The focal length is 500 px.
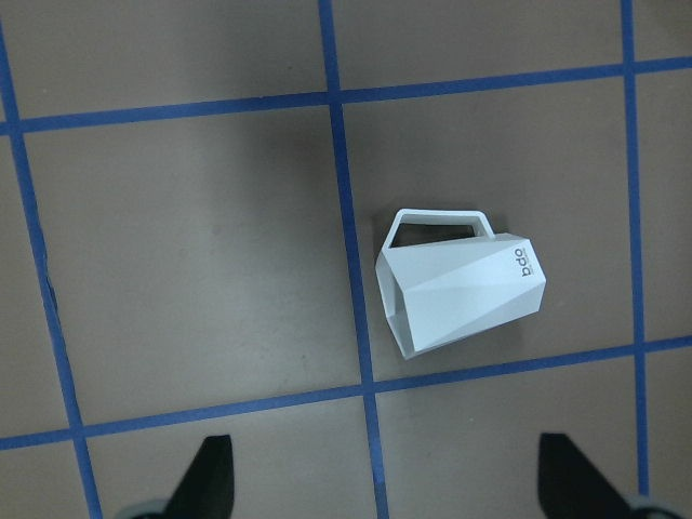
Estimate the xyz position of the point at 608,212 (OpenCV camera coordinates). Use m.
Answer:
(0.218, -0.039, 0.424)

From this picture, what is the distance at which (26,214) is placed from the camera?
37.4cm

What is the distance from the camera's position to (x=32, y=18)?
0.36 metres

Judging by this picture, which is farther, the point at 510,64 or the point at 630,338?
the point at 630,338

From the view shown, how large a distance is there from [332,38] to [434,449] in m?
0.35

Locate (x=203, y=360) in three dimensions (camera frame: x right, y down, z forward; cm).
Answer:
(-11.8, 8.2, 40.3)

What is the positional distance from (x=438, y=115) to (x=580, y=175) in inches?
5.15

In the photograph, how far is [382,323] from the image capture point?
0.41 meters

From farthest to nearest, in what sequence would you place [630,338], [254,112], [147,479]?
[630,338], [147,479], [254,112]

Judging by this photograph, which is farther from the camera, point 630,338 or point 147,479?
point 630,338

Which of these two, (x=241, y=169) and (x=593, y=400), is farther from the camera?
(x=593, y=400)

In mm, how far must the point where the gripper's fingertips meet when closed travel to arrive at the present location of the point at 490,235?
253

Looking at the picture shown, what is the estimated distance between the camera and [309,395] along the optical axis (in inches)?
16.42

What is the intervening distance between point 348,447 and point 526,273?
0.21 metres

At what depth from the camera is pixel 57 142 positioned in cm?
36.9

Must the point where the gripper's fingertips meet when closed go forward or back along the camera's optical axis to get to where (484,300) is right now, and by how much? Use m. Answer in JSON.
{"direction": "forward", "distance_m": 0.187}

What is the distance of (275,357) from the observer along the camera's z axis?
409mm

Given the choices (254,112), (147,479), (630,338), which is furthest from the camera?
(630,338)

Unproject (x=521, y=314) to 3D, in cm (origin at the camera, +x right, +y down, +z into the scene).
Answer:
(12.7, 4.1, 37.1)

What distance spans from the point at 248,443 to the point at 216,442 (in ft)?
0.99

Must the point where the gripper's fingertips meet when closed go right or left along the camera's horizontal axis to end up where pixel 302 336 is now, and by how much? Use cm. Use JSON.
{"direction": "left", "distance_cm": 5.1}

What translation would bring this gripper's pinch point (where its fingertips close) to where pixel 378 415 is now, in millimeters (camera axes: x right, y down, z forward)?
(12, 76, 266)

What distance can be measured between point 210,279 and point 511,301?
0.23 meters

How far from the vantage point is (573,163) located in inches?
16.31

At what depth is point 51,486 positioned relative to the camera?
1.329ft

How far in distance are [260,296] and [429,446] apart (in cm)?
19.7

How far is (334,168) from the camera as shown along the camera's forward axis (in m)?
0.39
